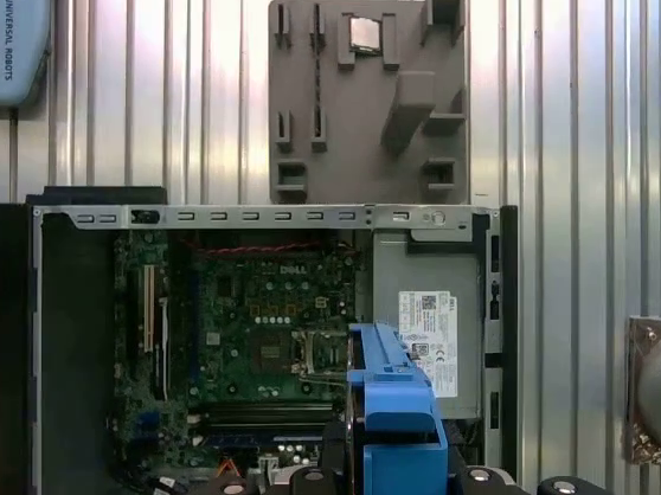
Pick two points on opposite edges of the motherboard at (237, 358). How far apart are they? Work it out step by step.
Real size ≈ 22.1 cm
Edges: (236, 459), (240, 236)
Size in pixels = √((240 − 236)² + (459 − 236)²) = 223 px
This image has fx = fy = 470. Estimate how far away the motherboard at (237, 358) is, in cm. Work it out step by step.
Depth = focal length × real size ÷ size in pixels = 470 × 22.1 ÷ 223 = 46.6 cm
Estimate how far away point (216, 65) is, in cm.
49.7
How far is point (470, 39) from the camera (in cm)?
50.7
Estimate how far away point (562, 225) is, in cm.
50.8
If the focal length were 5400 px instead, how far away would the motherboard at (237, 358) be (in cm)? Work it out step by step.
Depth = focal length × real size ÷ size in pixels = 5400 × 22.1 ÷ 223 = 535.2 cm
